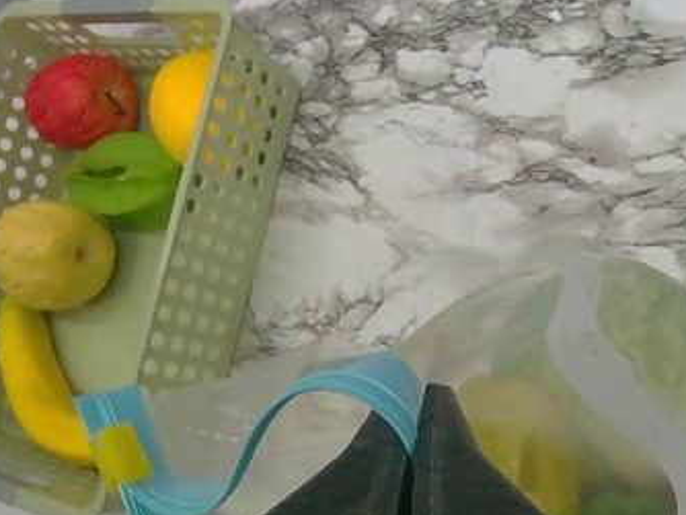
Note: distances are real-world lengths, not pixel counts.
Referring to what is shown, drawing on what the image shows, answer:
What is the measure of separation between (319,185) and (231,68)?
8.6cm

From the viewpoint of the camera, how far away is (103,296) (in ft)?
1.865

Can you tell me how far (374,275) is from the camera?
0.464 meters

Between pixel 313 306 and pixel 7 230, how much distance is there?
0.198 metres

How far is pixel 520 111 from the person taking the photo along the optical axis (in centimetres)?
44.0

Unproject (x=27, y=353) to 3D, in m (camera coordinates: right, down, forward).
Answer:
(-0.205, 0.064, 0.557)

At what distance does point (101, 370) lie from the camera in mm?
554

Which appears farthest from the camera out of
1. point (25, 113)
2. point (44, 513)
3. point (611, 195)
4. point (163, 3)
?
point (25, 113)

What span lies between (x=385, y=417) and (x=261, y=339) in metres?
0.376

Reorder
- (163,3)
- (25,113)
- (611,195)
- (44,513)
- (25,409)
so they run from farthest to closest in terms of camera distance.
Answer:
(25,113) → (25,409) → (163,3) → (44,513) → (611,195)

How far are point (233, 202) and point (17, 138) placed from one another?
0.196 metres

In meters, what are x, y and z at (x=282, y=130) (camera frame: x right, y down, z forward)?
(-0.036, -0.078, 0.514)

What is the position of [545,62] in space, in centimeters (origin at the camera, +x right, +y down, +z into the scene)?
(11.2, -10.8, 44.0)

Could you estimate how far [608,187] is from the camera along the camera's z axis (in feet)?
1.319

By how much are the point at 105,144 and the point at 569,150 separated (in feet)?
0.977

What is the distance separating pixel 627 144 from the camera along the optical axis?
0.403 m

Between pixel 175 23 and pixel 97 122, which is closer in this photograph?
pixel 175 23

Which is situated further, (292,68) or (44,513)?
(292,68)

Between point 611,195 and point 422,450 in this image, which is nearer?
point 422,450

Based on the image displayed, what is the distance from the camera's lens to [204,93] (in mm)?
482

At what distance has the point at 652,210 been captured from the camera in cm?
38.7

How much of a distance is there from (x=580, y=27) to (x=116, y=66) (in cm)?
31.3

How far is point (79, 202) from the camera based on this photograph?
540mm
